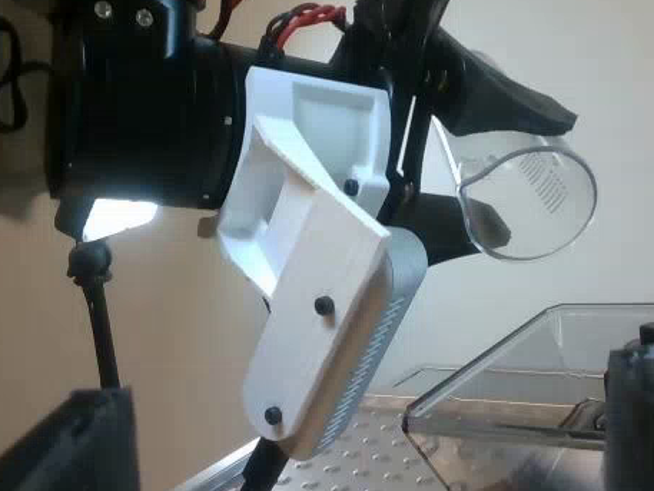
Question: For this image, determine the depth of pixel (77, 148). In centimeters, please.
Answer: Approximately 26.8 cm.

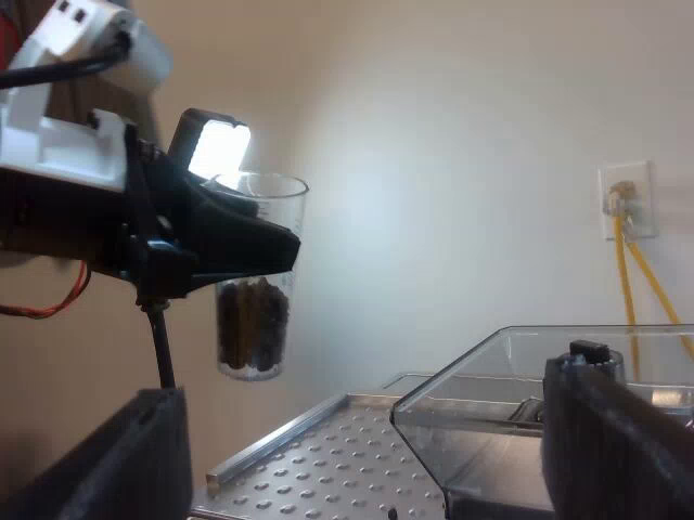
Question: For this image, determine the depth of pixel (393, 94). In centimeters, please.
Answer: Approximately 128.8 cm.

